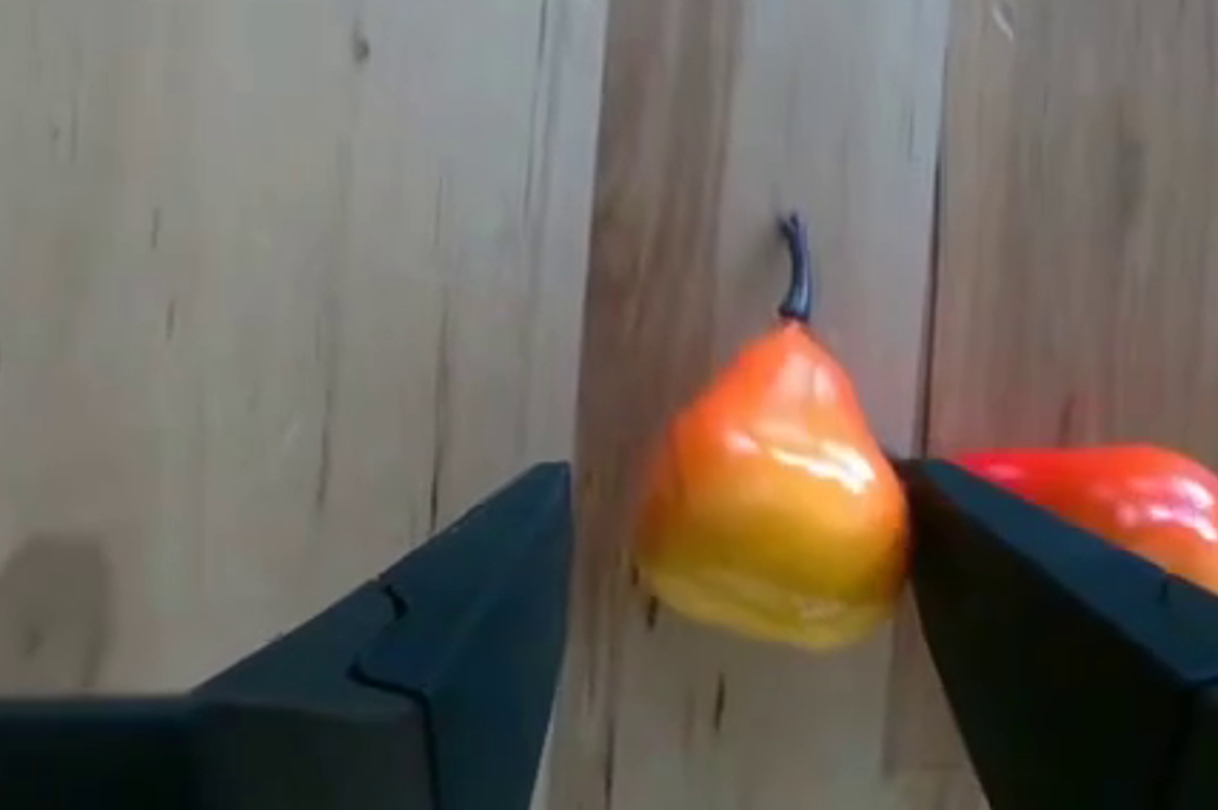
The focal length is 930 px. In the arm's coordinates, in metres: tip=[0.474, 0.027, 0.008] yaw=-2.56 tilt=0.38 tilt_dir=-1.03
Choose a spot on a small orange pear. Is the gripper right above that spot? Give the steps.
Small orange pear: at (774, 497)
Spot straight below the gripper: (756, 491)
Error right in the image ≈ 0.000 m
Error up in the image ≈ 0.001 m
Image right, in the arm's axes = (cos(yaw), sin(yaw)) = (cos(-2.56), sin(-2.56)) = (-0.836, -0.549)
Image up, in the arm's axes = (-sin(yaw), cos(yaw)) = (0.549, -0.836)
Move = error right · image right + error up · image up = 0.000 · (-0.836, -0.549) + 0.001 · (0.549, -0.836) = (0.001, -0.001) m
Target = tip + move = (0.474, 0.027) + (0.001, -0.001) = (0.475, 0.026) m
Length of the move = √(0.001² + (-0.001)²) = 0.001 m
Lined up (within 0.02 m)? 0.001 < 0.02, so yes
